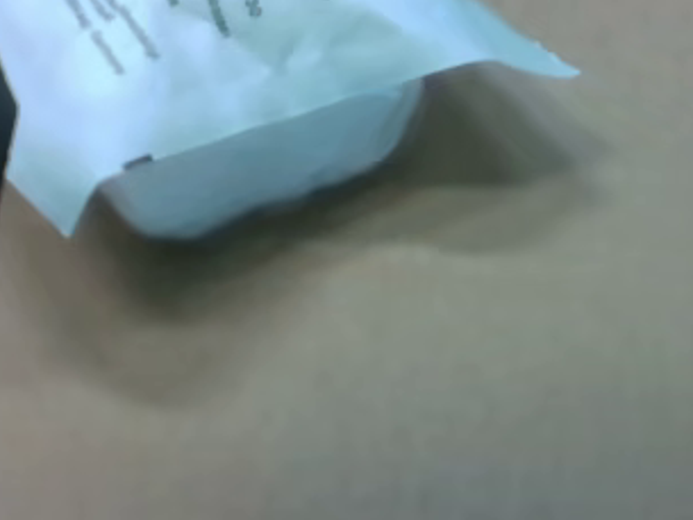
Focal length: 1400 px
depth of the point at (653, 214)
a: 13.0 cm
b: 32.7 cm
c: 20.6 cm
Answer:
c
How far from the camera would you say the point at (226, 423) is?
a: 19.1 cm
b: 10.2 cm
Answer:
a
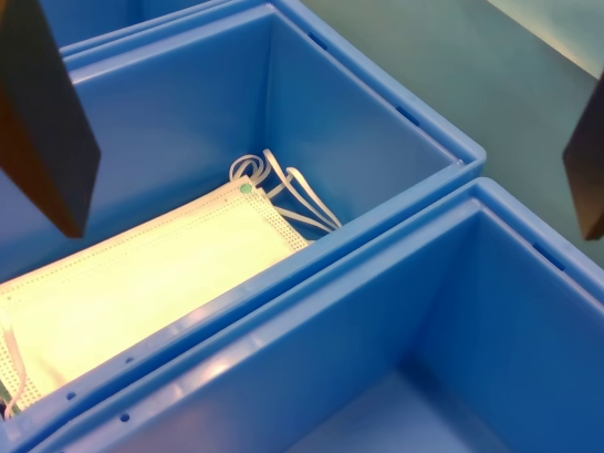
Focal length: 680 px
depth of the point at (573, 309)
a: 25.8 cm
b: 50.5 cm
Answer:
a
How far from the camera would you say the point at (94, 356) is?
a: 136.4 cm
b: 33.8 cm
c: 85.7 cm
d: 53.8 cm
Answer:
b
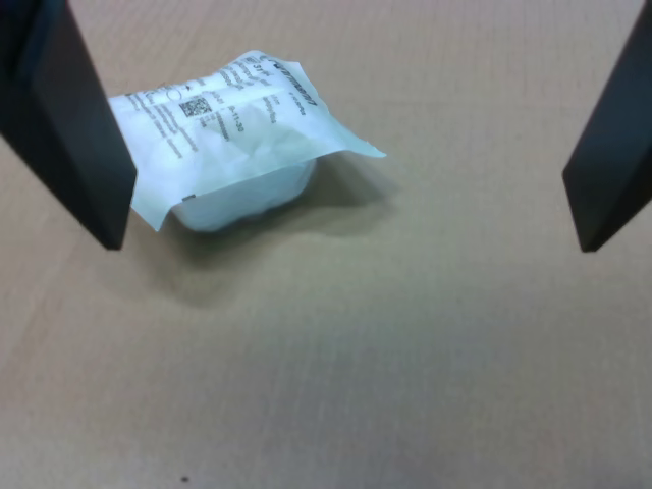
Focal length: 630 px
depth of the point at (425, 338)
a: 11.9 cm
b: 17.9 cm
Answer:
b
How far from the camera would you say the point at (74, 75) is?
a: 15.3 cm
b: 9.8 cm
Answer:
b
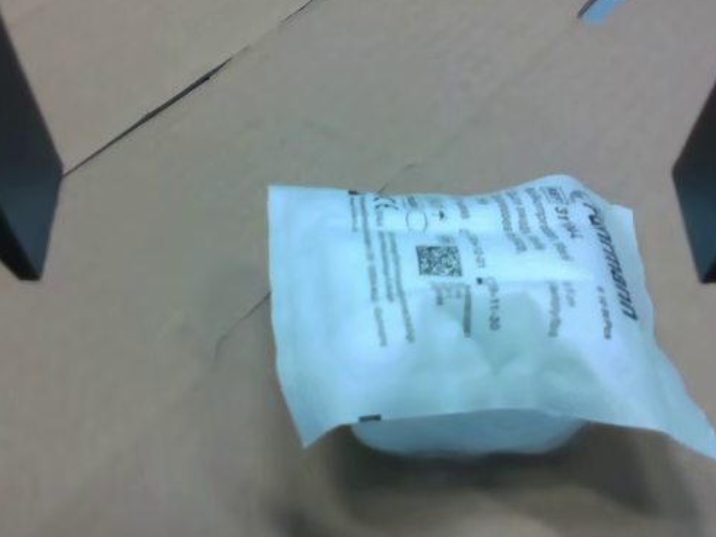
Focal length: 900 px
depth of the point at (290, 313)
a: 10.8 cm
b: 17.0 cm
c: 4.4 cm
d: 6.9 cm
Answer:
b
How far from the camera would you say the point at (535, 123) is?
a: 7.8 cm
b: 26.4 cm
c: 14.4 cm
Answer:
b
